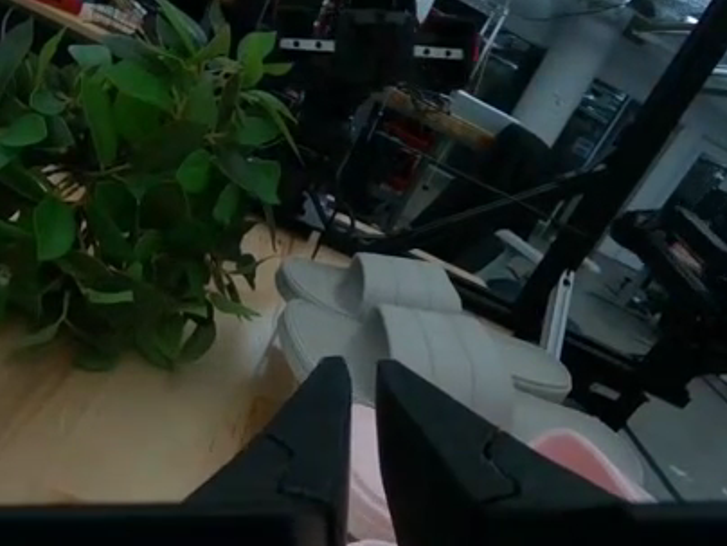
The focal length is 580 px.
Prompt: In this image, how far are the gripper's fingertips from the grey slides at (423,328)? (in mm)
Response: 261 millimetres.

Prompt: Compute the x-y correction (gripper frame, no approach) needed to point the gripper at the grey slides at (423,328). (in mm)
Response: 60 millimetres right / 91 millimetres down.

